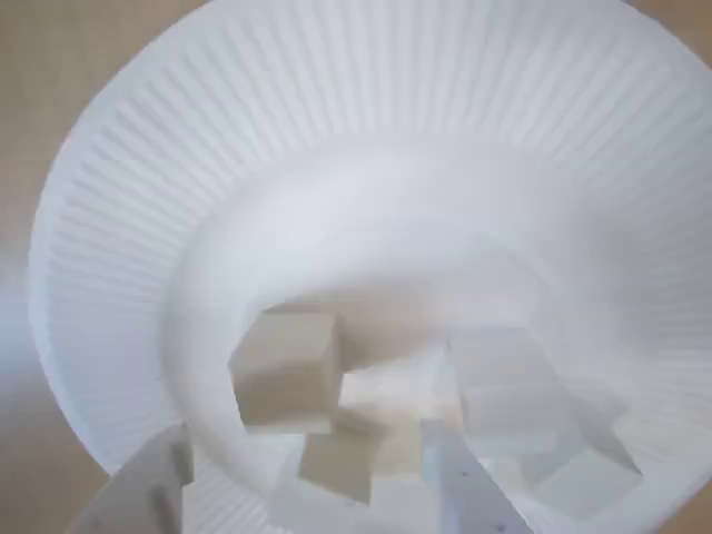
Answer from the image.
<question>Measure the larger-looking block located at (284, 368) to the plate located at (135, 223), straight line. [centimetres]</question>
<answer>5.3</answer>
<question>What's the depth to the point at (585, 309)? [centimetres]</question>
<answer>10.3</answer>
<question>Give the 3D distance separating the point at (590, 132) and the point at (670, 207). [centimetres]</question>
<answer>2.7</answer>
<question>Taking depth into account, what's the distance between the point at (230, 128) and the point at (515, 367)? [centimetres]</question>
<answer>8.7</answer>
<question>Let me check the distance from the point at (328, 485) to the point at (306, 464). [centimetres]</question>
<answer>0.8</answer>
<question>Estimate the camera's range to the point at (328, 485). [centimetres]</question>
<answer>10.1</answer>
